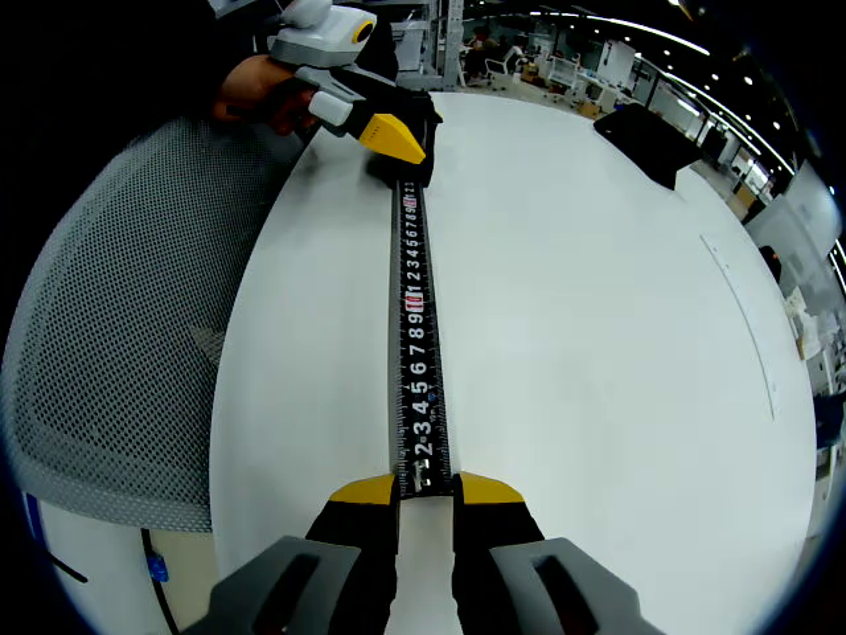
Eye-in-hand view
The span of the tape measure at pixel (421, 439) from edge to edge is 2.4 cm.
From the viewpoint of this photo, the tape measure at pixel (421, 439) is 11.8 cm away.
